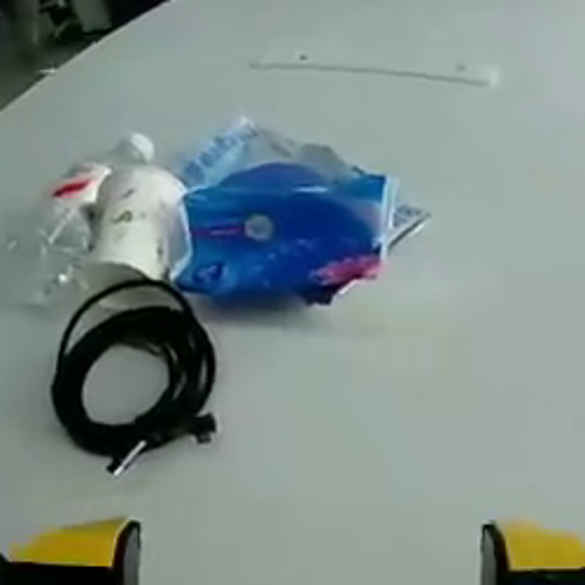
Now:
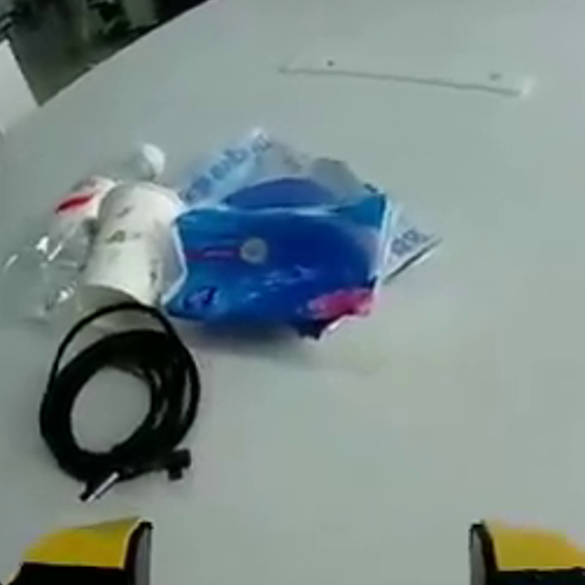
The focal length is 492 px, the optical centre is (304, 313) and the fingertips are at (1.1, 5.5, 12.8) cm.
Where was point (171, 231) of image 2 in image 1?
[177, 210]
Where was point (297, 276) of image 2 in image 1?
[301, 249]
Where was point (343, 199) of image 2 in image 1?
[335, 180]
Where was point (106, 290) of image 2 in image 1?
[116, 267]
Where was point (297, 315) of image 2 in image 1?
[307, 282]
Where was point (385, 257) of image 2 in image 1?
[387, 227]
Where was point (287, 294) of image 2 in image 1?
[295, 265]
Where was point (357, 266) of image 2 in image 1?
[361, 237]
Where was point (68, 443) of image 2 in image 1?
[83, 419]
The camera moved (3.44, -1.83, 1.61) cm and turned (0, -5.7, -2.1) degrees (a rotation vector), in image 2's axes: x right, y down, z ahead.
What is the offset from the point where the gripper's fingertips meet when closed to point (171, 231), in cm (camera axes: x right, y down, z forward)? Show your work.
Match in image 1: (177, 210)
Lens distortion: small
With the camera's turn undone = (177, 210) rotated by (0, 5.7, 2.1) degrees = (232, 208)
Disparity in x = 232 − 171 = 61 px
Pixels from centre = 232 − 304 = -72 px
Depth = (focal length × move right − pixels from centre × move ahead) ÷ disparity = (492 × 3.44 − (-72) × 1.61) ÷ 61 = (1692.48 − (-115.92)) ÷ 61 = 1808.4 ÷ 61 = 29.6 cm
Right of the camera ≈ -8.4 cm
Down from the camera ≈ -5.1 cm
From the fingertips = (right, down, depth) − fingertips = (-8.4, -5.1, 29.6) − (1.1, 5.5, 12.8) = (-9.5, -10.6, 16.8) cm
Between the fingers? no
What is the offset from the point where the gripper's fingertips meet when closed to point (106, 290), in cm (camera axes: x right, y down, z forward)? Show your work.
Match in image 1: (116, 267)
Lens distortion: small
With the camera's turn undone = (116, 267) rotated by (0, 5.7, 2.1) degrees = (172, 263)
Disparity in x = 172 − 106 = 66 px
Pixels from centre = 172 − 304 = -132 px
Depth = (focal length × move right − pixels from centre × move ahead) ÷ disparity = (492 × 3.44 − (-132) × 1.61) ÷ 66 = (1692.48 − (-212.52)) ÷ 66 = 1905 ÷ 66 = 28.9 cm
Right of the camera ≈ -12.4 cm
Down from the camera ≈ -1.5 cm
From the fingertips = (right, down, depth) − fingertips = (-12.4, -1.5, 28.9) − (1.1, 5.5, 12.8) = (-13.5, -7.0, 16.1) cm
Between the fingers? no
